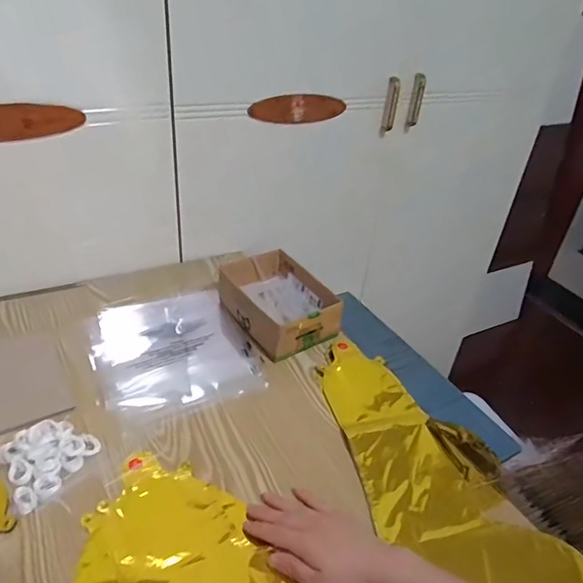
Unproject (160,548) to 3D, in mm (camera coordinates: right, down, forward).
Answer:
(-131, 255, 479)

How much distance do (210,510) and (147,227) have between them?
1.786 ft

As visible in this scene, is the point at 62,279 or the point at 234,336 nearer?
the point at 234,336

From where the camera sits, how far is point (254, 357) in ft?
2.380

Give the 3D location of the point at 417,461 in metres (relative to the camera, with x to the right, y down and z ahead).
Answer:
(0.159, 0.213, 0.606)

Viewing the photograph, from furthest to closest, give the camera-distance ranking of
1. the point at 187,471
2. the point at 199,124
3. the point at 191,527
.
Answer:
the point at 199,124
the point at 187,471
the point at 191,527

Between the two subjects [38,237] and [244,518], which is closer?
[244,518]

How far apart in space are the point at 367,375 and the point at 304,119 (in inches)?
19.55

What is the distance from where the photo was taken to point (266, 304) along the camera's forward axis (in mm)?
802

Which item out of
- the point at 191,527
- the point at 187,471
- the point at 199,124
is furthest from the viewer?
the point at 199,124

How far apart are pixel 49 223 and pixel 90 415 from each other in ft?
1.227

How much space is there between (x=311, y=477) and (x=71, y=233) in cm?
58.5

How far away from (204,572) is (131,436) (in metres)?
0.189

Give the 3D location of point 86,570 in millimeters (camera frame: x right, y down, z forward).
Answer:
(-196, 266, 460)

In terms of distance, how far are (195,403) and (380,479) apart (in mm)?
255

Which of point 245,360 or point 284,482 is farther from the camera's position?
point 245,360

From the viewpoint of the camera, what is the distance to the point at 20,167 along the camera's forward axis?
0.755 meters

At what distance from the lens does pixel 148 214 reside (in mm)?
881

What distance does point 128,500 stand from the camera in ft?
1.702

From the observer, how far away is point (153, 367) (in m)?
0.688

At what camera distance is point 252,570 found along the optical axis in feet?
1.559

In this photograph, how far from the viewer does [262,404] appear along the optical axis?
657 mm

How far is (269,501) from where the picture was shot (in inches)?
20.97
